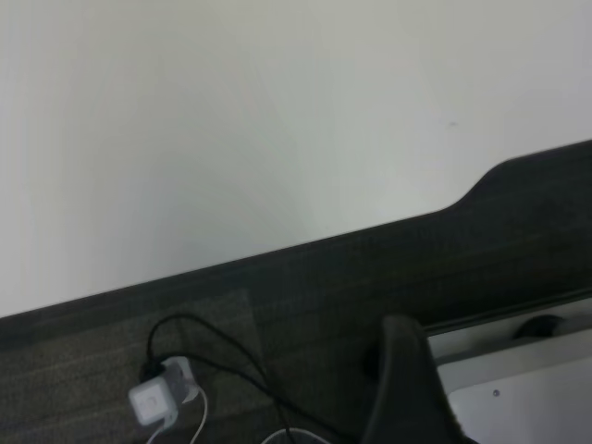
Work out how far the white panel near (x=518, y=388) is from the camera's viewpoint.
0.812 meters or so.
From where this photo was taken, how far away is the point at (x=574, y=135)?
Roughly 0.435 meters from the viewpoint.
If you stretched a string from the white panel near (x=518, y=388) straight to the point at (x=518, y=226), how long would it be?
roughly 0.558 meters
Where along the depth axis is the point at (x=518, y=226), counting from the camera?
Estimated at 1.285 meters.
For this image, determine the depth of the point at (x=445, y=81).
It's 0.437 meters away.
